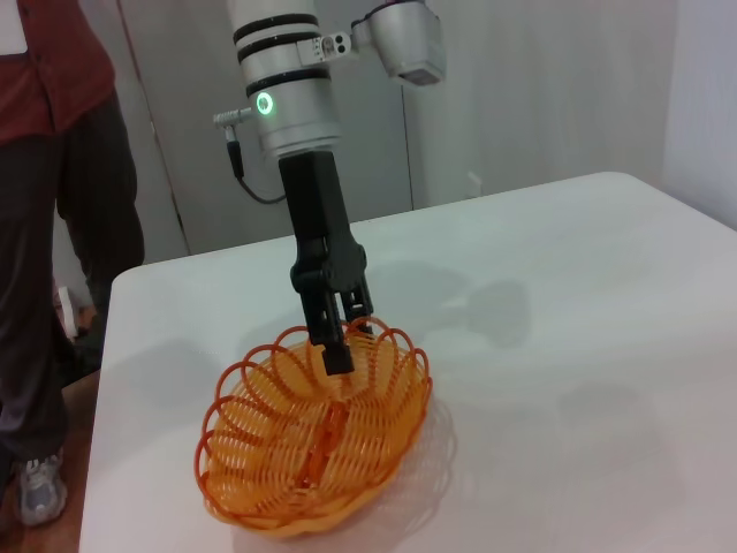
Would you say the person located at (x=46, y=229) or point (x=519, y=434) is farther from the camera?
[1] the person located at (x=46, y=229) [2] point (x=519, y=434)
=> [1]
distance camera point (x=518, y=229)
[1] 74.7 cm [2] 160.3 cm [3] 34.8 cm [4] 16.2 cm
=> [1]
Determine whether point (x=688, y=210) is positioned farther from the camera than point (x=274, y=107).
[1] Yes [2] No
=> [1]
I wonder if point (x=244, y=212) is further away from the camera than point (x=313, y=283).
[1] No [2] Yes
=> [2]
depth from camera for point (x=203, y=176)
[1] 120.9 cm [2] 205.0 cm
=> [2]
